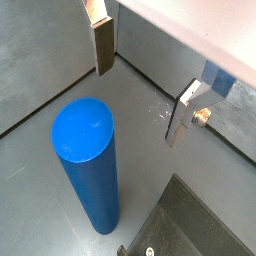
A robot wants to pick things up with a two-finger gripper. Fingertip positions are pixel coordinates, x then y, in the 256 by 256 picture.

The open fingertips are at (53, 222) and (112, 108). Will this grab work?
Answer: Yes

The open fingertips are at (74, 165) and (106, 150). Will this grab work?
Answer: No

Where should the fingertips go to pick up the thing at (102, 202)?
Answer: [[50, 176], [127, 140]]

